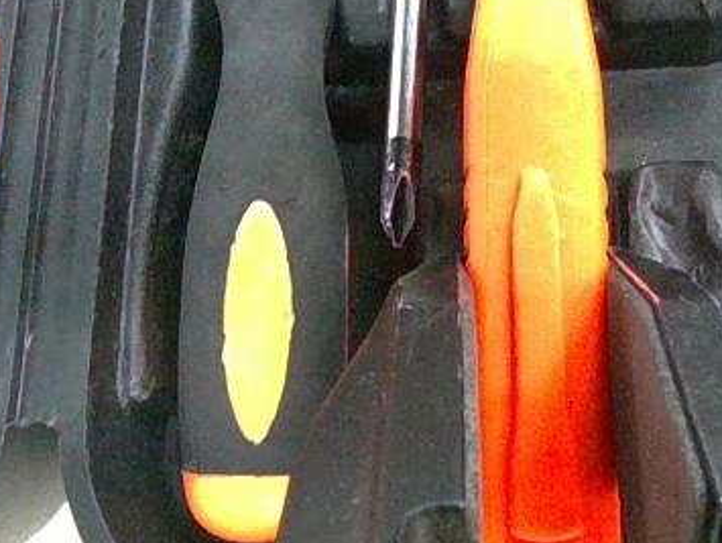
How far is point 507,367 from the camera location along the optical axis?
0.088m

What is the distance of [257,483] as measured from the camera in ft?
0.338

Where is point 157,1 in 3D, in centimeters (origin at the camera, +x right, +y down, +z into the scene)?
(-2.8, -3.8, 11.6)

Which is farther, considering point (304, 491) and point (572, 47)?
point (572, 47)

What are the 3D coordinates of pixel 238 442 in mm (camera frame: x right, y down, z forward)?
(-15, 21, 104)

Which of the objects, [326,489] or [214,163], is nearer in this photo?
[326,489]

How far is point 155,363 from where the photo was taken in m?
0.114

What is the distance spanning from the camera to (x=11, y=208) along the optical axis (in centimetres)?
11.5

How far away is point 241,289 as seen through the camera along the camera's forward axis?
0.106m

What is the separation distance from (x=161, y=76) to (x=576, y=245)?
62 mm

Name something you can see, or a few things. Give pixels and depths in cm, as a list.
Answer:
- slim screwdriver (535, 234): 8.8 cm

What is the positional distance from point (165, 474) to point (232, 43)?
5.9cm

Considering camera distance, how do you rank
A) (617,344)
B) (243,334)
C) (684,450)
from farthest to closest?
(243,334) → (617,344) → (684,450)

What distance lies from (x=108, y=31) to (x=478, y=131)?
5.5 centimetres

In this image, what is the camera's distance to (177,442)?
11.5cm

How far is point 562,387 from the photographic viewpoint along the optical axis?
0.086 meters

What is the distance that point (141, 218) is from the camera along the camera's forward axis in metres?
0.113

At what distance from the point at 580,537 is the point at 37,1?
102 mm
